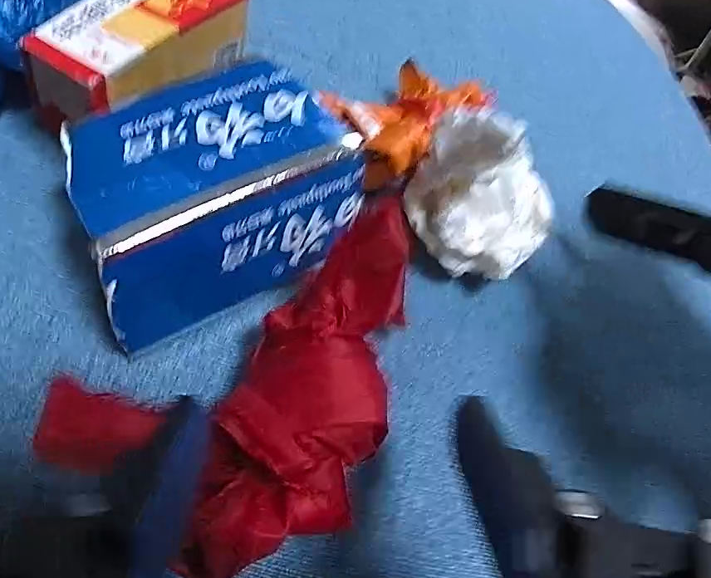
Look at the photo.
- Which one's further back, the spot at x=72, y=75 or the spot at x=531, y=21? Reply in plain English.
- Looks like the spot at x=531, y=21.
- I'd like the distance from the camera to the spot at x=507, y=105. Reply in plain English.
- Estimated at 25.6 centimeters.
- Could you estimate how far the spot at x=358, y=160 is from the camera? Reply in plain English.
- It's about 16.3 centimeters away.
- How far into the scene is the spot at x=674, y=458, counting from the camera? Reply in plain English.
- Estimated at 18.3 centimeters.
- Out of the spot at x=707, y=179 and the spot at x=139, y=543, which one is the farther away? Reply in plain English.
- The spot at x=707, y=179 is further.
- Any idea how far the spot at x=531, y=21 is from the spot at x=72, y=75? Reply in plain English.
- About 30.3 centimeters apart.
